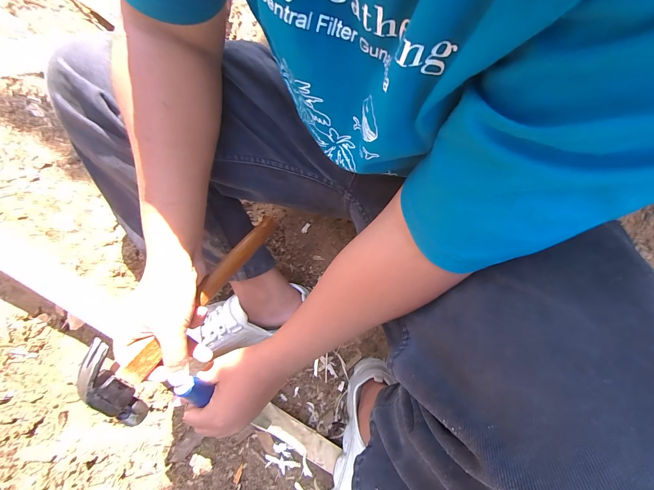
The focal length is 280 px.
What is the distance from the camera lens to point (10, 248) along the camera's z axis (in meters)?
0.44

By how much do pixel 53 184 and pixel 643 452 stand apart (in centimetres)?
74.1

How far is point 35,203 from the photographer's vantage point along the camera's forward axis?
471mm

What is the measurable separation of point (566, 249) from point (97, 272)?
0.62m

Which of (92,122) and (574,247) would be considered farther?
(92,122)

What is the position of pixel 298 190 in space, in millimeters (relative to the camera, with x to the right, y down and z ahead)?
(-40, -75, 389)

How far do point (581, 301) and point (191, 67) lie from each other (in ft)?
1.18

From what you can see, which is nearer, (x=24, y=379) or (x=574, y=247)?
(x=574, y=247)

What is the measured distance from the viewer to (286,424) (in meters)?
0.48

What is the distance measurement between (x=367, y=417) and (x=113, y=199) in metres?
0.52

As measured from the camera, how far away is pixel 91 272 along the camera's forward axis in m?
0.48

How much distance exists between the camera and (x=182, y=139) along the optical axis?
10.92 inches

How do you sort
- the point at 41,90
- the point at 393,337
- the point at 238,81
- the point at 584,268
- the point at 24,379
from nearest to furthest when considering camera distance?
the point at 584,268 < the point at 393,337 < the point at 238,81 < the point at 24,379 < the point at 41,90

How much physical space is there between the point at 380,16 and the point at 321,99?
75 millimetres

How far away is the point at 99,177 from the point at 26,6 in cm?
55.5

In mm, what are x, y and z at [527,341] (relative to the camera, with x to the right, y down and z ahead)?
(112, 54, 157)

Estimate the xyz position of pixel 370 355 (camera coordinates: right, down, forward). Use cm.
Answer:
(8.5, 21.8, 55.7)

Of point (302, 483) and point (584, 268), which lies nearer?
point (584, 268)

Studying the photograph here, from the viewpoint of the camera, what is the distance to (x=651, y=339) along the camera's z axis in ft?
0.46

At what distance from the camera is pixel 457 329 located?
0.20 m

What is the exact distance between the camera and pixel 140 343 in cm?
28.5

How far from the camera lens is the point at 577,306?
0.15m

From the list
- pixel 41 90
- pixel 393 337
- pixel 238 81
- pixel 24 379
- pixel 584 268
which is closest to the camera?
pixel 584 268
